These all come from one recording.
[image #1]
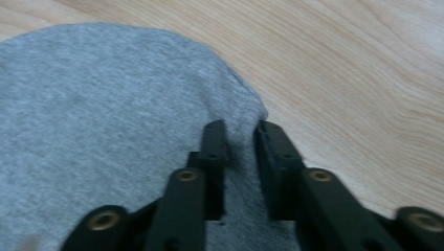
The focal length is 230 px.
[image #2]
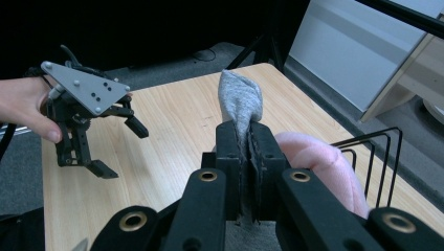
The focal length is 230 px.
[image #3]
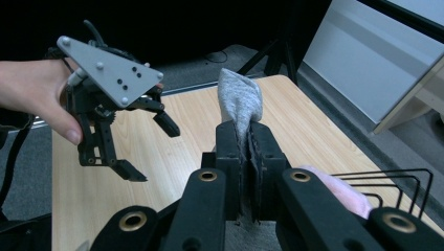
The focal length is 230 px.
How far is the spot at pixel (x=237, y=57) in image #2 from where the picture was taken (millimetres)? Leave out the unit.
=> 1585
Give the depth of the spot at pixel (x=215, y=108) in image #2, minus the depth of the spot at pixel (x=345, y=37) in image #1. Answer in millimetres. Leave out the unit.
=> 405
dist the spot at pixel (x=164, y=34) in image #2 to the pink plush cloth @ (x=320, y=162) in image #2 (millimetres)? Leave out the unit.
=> 1492
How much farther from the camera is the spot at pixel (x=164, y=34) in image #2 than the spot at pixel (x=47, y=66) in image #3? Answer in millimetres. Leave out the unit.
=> 1254
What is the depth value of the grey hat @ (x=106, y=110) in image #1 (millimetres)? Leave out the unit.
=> 116
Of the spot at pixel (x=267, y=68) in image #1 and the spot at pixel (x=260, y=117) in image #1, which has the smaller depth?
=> spot at pixel (x=260, y=117) in image #1
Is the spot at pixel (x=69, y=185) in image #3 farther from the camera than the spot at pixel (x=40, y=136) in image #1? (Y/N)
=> Y.
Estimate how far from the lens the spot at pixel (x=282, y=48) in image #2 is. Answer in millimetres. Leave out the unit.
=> 1563
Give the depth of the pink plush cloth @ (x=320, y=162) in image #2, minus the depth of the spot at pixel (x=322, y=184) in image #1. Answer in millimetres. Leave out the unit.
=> 150
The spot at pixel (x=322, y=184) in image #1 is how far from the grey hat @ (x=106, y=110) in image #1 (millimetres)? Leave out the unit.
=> 104
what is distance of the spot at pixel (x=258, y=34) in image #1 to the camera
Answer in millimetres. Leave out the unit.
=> 128
